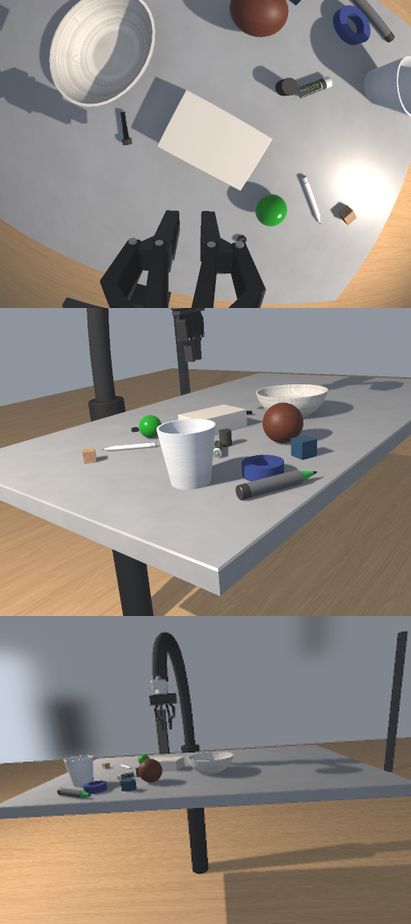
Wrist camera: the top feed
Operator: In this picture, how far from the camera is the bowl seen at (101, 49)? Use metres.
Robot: About 0.233m.
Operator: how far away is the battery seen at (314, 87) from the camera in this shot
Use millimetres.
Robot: About 228mm.
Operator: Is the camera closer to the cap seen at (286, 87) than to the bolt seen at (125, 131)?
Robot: Yes.
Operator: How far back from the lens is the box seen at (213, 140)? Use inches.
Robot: About 9.0in.
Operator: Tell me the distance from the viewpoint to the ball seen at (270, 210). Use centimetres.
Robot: About 24.0cm.
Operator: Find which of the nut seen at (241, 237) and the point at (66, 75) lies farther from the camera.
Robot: The nut seen at (241, 237).
